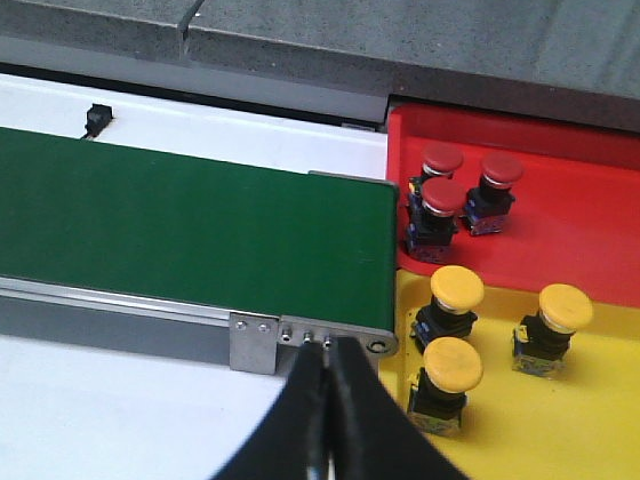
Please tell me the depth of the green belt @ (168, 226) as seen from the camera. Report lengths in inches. 16.4 inches
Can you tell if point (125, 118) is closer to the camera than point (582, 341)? No
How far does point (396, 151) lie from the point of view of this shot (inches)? 22.6 inches
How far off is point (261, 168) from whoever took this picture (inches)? 18.5 inches
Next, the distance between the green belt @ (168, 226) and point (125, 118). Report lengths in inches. 10.1 inches
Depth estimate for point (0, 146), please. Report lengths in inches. 18.1 inches
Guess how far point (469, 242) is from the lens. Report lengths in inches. 20.8 inches
